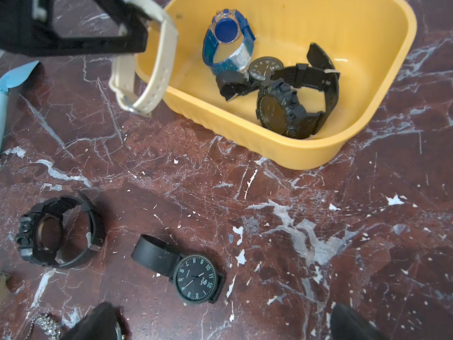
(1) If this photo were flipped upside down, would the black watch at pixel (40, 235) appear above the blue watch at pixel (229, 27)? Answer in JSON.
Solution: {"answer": "yes"}
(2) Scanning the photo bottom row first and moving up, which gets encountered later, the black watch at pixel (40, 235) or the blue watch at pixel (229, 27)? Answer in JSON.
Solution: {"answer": "the blue watch"}
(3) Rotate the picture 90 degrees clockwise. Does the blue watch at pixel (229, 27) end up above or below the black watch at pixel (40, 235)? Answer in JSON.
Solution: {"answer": "below"}
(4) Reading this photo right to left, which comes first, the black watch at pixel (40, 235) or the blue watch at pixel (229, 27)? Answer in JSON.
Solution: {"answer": "the blue watch"}
